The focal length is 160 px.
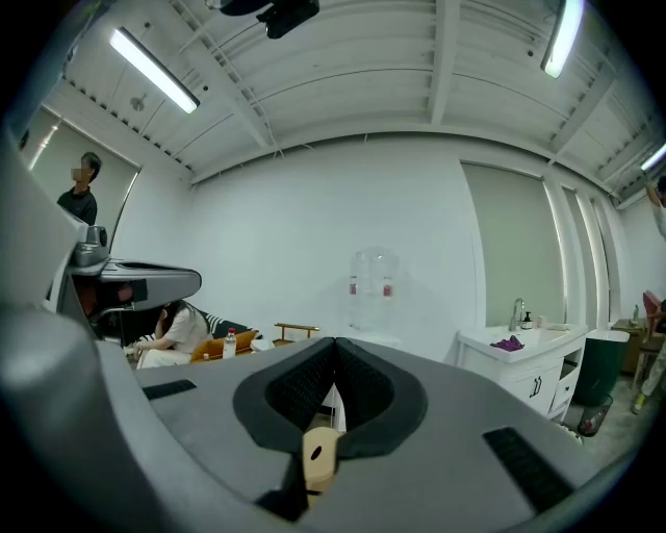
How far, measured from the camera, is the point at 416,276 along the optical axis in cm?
109.2

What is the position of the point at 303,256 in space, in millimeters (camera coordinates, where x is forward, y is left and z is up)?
(1377, 278, 35)

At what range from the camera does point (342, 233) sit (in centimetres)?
132.1

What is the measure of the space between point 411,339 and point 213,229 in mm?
2568

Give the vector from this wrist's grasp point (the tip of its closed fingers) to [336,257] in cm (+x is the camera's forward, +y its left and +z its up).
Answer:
(118.6, -2.4, 7.7)

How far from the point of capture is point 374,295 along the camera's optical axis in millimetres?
796

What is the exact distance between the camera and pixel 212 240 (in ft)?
5.858

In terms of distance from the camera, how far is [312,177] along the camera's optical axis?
1.549 metres

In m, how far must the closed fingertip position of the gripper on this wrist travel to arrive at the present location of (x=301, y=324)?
1.273

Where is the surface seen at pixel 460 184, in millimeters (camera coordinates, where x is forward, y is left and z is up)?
(1126, -1147, 691)

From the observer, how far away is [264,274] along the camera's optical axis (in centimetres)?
144.7

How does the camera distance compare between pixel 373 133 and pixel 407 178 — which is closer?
pixel 407 178

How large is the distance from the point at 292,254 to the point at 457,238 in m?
1.404

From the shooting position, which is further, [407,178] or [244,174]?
[244,174]

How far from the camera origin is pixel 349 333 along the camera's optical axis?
0.813 metres

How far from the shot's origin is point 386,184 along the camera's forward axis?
4.293 ft

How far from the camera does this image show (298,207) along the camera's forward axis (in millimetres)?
1507

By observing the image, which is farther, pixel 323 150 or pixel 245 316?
pixel 323 150

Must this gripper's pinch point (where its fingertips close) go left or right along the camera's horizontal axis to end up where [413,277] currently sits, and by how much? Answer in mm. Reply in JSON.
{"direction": "right", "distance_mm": 596}

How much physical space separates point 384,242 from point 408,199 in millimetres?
445

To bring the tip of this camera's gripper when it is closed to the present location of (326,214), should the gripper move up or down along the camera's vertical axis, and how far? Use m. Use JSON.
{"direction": "up", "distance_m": 0.469}

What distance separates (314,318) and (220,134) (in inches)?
102.21

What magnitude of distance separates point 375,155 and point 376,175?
0.903ft

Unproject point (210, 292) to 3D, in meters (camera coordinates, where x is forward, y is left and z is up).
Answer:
(1.610, 1.511, -0.384)

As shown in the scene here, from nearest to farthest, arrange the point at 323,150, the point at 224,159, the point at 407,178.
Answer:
the point at 407,178 < the point at 323,150 < the point at 224,159

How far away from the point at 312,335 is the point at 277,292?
503mm

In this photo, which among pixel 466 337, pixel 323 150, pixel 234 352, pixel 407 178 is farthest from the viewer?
pixel 323 150
